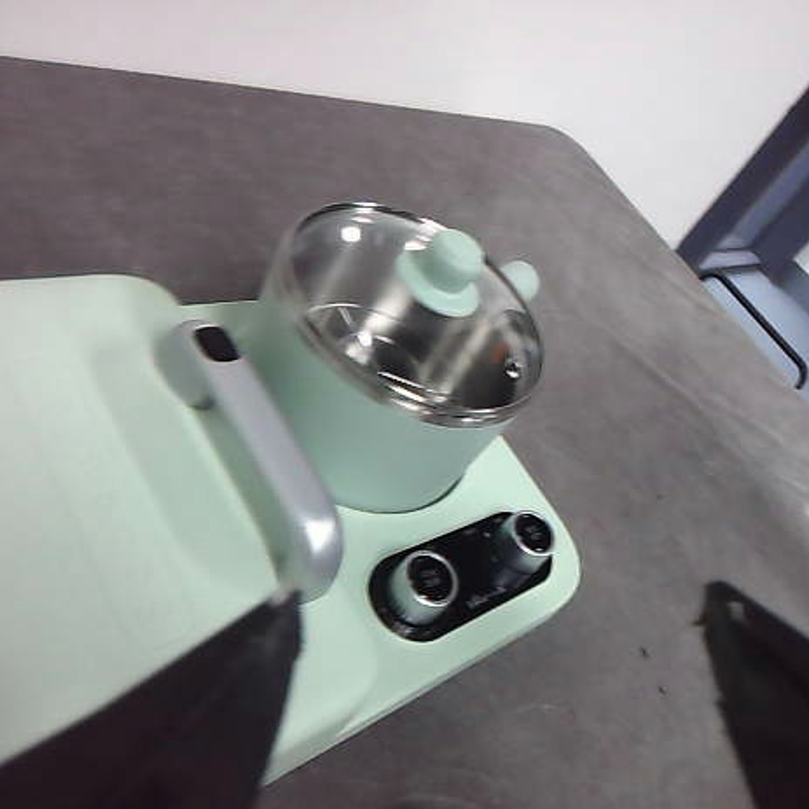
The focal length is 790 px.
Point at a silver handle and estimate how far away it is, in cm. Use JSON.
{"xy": [200, 359], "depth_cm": 35.2}
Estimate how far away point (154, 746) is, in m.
0.081
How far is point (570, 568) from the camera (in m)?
0.489
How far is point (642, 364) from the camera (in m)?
0.813
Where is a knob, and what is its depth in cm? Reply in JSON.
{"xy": [425, 580], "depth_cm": 40.1}
